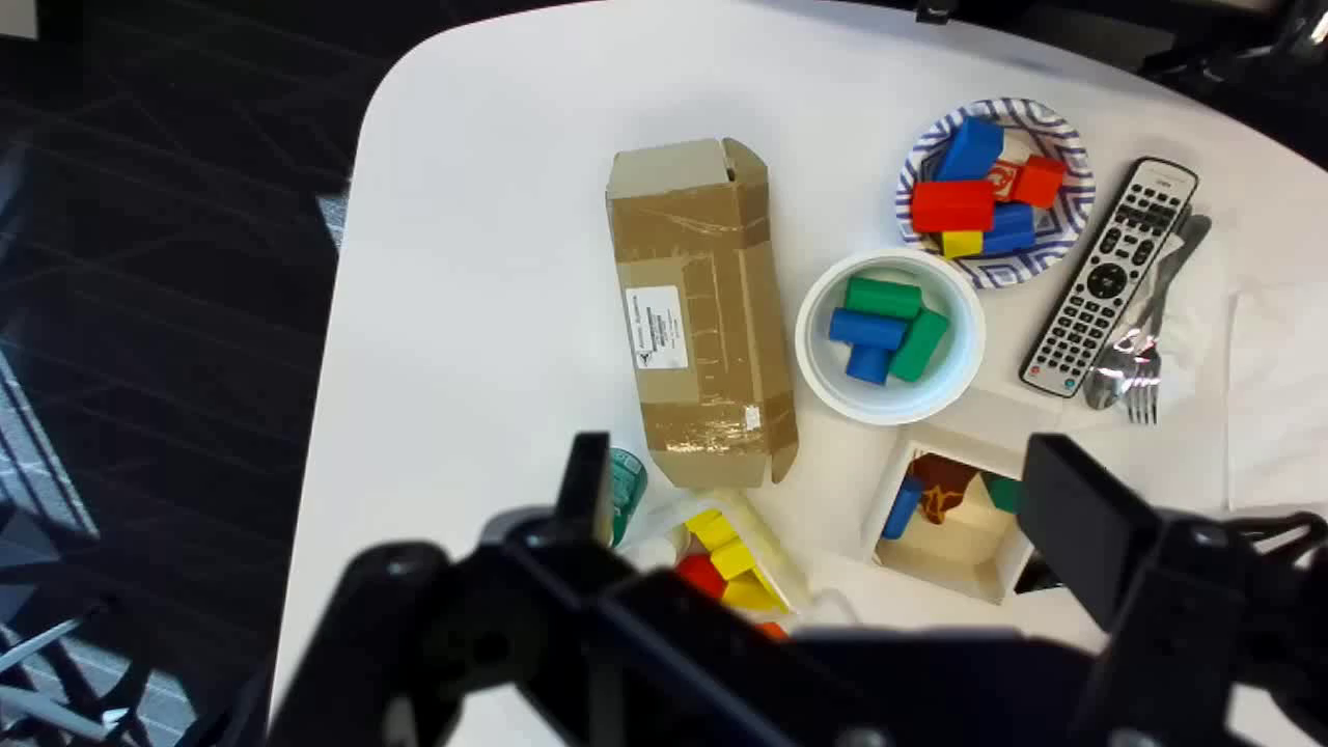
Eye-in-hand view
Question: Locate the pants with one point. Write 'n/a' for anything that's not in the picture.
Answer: n/a

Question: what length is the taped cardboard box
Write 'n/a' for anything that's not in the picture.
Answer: 31.3 cm

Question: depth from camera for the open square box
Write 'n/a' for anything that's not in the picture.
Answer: 73.6 cm

